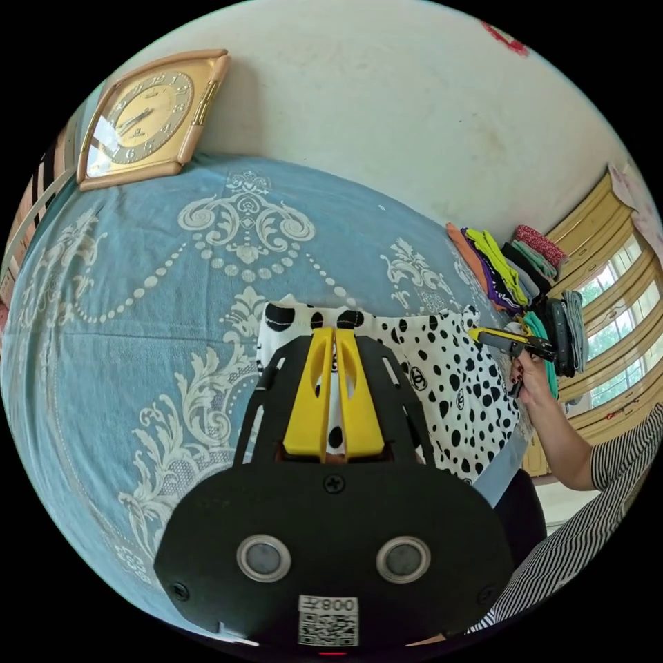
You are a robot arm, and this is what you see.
Estimate the distance between the camera and the point at (211, 240).
(a) 29.2 cm
(b) 129.7 cm
(c) 13.9 cm
(d) 61.6 cm
Answer:
a
Estimate the distance between the camera and the point at (184, 327).
(a) 14.1 cm
(b) 22.2 cm
Answer:
b
Estimate the distance between the camera and the point at (196, 394).
(a) 9.5 cm
(b) 20.0 cm
Answer:
b
Estimate the distance between the camera and the point at (220, 221).
(a) 4.3 cm
(b) 8.4 cm
(c) 16.3 cm
(d) 31.7 cm
Answer:
d
Estimate the distance between the camera and the point at (429, 346).
(a) 39.1 cm
(b) 74.5 cm
(c) 142.0 cm
Answer:
a
Estimate the distance between the camera and the point at (411, 372).
(a) 69.4 cm
(b) 16.3 cm
(c) 33.6 cm
Answer:
c
Tell me how far into the scene the point at (331, 289) sits, measured from the camera.
(a) 61.6 cm
(b) 35.9 cm
Answer:
b
